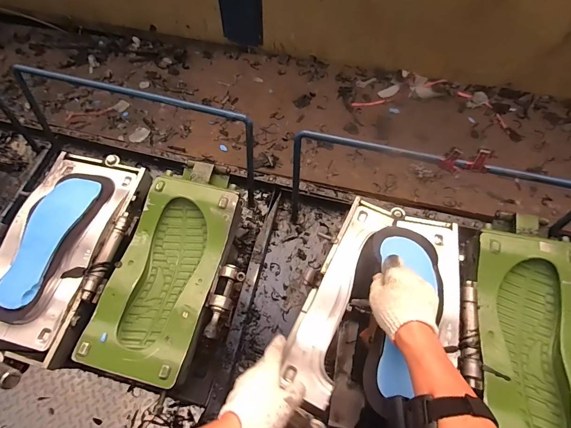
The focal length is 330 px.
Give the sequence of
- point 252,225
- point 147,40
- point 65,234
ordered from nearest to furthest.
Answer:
1. point 65,234
2. point 252,225
3. point 147,40

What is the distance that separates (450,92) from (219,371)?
1.045 meters

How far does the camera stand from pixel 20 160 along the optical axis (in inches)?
36.44

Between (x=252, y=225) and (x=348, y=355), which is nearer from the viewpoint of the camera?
(x=348, y=355)

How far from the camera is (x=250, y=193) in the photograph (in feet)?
2.656

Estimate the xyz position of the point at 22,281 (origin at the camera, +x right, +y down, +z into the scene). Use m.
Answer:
(-0.444, 0.114, 0.562)

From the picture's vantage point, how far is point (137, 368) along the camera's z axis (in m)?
0.518

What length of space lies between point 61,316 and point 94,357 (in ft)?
0.327

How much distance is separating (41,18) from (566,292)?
198.1 centimetres

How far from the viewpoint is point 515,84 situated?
1.072 meters

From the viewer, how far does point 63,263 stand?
0.594m

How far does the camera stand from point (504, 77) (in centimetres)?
106.5

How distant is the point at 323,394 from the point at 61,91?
1268 millimetres

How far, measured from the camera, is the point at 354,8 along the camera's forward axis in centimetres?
97.3

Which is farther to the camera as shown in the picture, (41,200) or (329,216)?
(329,216)

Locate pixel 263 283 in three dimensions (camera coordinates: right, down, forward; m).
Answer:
(-0.050, 0.157, 0.752)

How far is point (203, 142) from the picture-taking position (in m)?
0.971

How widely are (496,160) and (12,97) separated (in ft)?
5.230

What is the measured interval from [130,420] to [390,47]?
163.8cm

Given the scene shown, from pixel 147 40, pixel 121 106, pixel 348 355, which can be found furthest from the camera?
pixel 147 40

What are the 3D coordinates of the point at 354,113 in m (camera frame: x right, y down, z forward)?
(0.211, -0.308, 1.016)

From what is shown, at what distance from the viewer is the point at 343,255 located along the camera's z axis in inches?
22.94

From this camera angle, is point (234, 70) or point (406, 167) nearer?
point (406, 167)
